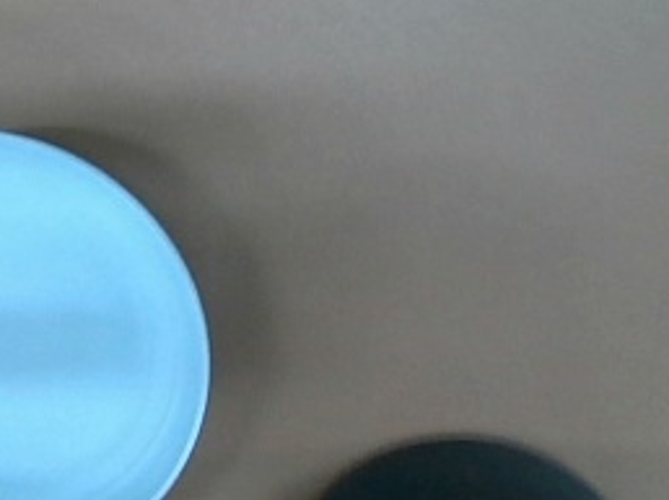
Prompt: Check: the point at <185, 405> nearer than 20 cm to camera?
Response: no

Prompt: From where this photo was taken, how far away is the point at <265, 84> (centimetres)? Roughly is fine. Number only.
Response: 42

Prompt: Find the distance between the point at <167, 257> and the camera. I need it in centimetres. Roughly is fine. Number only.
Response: 41

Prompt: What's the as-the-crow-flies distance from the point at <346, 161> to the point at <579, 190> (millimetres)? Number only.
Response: 96

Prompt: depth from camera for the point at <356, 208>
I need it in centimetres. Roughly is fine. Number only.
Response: 43

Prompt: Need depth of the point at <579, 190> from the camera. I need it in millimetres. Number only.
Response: 435

